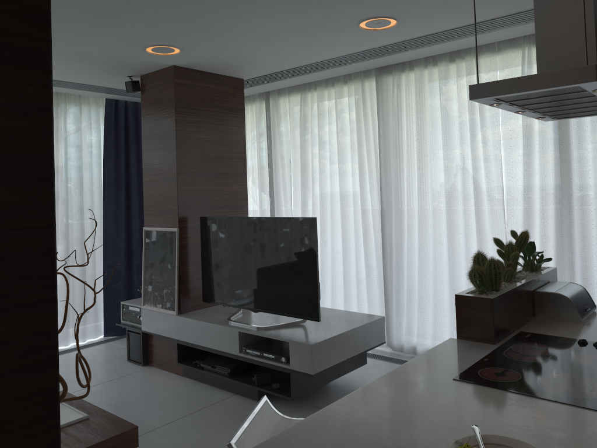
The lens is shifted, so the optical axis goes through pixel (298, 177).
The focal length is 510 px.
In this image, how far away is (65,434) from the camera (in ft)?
8.10

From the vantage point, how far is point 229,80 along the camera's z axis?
15.5 feet

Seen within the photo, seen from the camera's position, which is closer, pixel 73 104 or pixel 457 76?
pixel 457 76

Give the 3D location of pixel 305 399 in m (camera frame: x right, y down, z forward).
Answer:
(0.05, 1.56, 3.64)

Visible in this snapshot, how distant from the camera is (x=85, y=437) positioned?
2430 mm

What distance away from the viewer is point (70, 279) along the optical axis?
17.2 ft

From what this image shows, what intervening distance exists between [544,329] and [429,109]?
229 cm

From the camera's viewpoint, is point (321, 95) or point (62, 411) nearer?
point (62, 411)

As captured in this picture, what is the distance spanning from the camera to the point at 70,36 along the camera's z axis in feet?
11.2

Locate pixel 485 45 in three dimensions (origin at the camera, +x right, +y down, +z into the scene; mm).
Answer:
(1474, -1039, 4050)

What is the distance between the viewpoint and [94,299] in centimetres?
83

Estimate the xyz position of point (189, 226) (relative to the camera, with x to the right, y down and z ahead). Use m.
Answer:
(-0.91, 0.41, 4.31)

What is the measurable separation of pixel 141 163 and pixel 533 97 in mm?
4654

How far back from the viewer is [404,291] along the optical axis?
14.9 ft

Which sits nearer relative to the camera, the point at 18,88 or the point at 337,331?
the point at 18,88

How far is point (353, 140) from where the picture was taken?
4908 mm

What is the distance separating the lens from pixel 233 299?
13.2 ft

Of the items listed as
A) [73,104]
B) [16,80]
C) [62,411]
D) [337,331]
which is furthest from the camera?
[73,104]

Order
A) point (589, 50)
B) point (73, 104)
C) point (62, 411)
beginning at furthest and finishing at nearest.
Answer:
point (73, 104) > point (62, 411) > point (589, 50)

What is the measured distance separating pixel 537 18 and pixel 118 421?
2838 mm

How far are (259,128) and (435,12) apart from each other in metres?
2.83

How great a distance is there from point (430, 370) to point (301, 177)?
3393mm

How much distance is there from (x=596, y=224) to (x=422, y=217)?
129 centimetres
